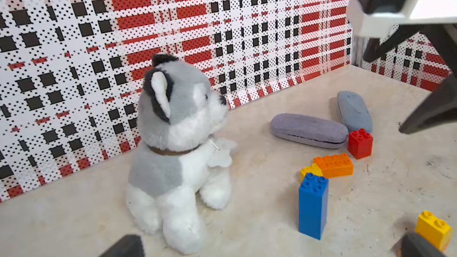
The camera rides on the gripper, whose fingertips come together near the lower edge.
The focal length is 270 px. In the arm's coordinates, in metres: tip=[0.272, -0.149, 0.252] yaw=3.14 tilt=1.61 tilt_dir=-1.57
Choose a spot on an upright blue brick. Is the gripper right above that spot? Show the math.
Upright blue brick: at (314, 206)
Spot straight below the gripper: below the picture
Gap right in the picture ≈ 0.050 m
Gap up in the picture ≈ 0.195 m
Picture right, in the arm's axes = (cos(yaw), sin(yaw)) = (cos(3.14), sin(3.14)) = (-1.000, 0.002)
Picture up, in the arm's axes = (-sin(yaw), cos(yaw)) = (-0.002, -1.000)
Move = gap right × picture right + gap up × picture up = 0.050 × (-1.000, 0.002) + 0.195 × (-0.002, -1.000) = (-0.050, -0.195) m
Goal = tip + move = (0.272, -0.149) + (-0.050, -0.195) = (0.222, -0.344) m
Length of the move = √((-0.050)² + (-0.195)²) = 0.201 m
Lined up (within 0.02 m)? 0.201 ≥ 0.02, so no
